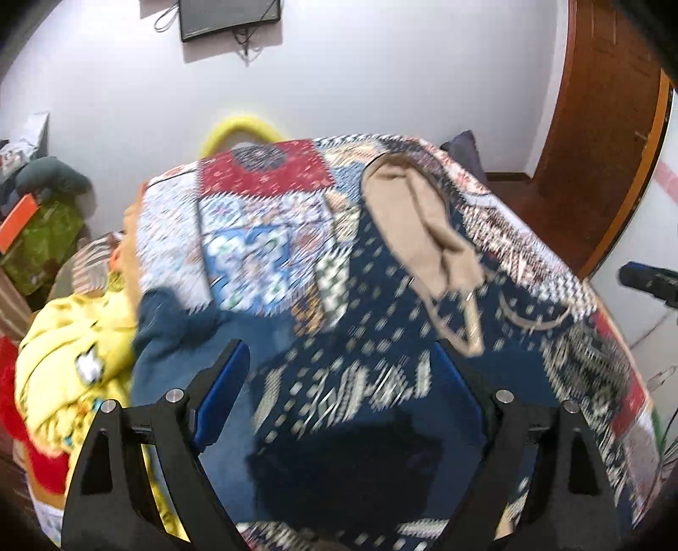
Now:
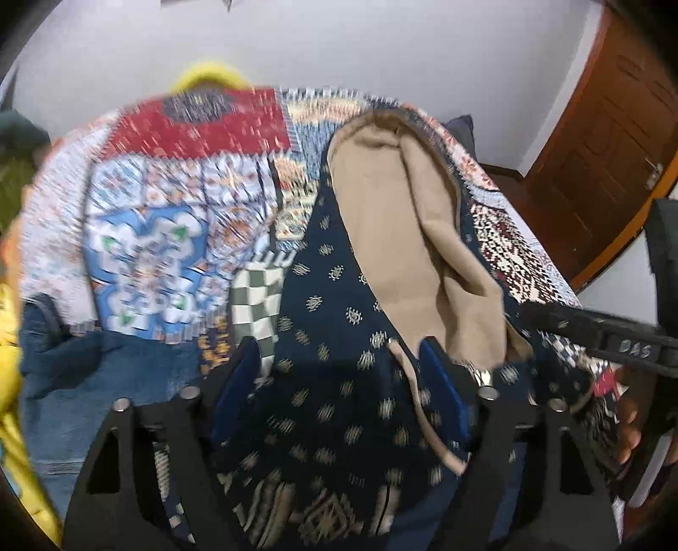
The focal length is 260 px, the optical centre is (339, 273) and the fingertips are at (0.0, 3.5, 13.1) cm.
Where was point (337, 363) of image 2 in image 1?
[384, 297]
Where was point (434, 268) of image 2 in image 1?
[436, 247]
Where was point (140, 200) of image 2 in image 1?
[241, 223]
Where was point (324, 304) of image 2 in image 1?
[373, 268]
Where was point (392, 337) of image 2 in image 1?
[413, 277]
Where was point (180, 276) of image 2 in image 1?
[275, 271]
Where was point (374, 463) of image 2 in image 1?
[411, 348]
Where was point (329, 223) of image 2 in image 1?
[369, 227]
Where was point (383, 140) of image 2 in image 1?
[395, 173]
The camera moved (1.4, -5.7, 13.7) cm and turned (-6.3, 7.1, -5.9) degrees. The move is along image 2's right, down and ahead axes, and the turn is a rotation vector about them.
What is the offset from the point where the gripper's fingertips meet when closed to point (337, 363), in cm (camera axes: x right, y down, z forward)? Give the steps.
In image 1: (384, 297)
Lens distortion: small
Without the rotation = (384, 297) rotated by (6.3, -7.1, 5.9) degrees = (350, 271)
Shift in y = 271 − 363 = -92 px
Pixels from centre = 271 − 273 = -2 px
Depth = (focal length × move down − pixels from centre × move ahead) / shift = (260 × (-5.7) − (-2) × 13.7) / (-92) = (-1482 − (-27.4)) / (-92) = -1454.6 / (-92) = 15.8 cm
Right of the camera ≈ -0.1 cm
Down from the camera ≈ 5.8 cm
From the fingertips = (right, down, depth) − fingertips = (-0.1, 5.8, 15.8) − (0.0, 3.5, 13.1) = (-0.1, 2.3, 2.7) cm
Is that point where the fingertips would close? no
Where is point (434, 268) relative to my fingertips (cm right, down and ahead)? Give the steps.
In image 1: (436, 247)
Lens distortion: small
Without the rotation = (436, 247) rotated by (6.3, -7.1, 5.9) degrees = (405, 228)
Shift in y = 228 − 268 = -40 px
Pixels from centre = 228 − 273 = -45 px
Depth = (focal length × move down − pixels from centre × move ahead) / shift = (260 × (-5.7) − (-45) × 13.7) / (-40) = (-1482 − (-616.5)) / (-40) = -865.5 / (-40) = 21.6 cm
Right of the camera ≈ 8.4 cm
Down from the camera ≈ -0.4 cm
From the fingertips = (right, down, depth) − fingertips = (8.4, -0.4, 21.6) − (0.0, 3.5, 13.1) = (8.4, -3.9, 8.5) cm
Is that point where the fingertips would close? no
